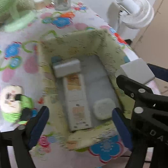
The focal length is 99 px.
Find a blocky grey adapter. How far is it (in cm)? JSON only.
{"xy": [66, 67], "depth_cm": 20.9}
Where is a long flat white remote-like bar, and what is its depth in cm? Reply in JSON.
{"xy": [77, 105], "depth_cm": 20.0}
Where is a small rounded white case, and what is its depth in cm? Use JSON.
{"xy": [103, 108], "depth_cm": 20.3}
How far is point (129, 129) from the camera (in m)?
0.070
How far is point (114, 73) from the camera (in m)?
0.209
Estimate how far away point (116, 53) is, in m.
0.184
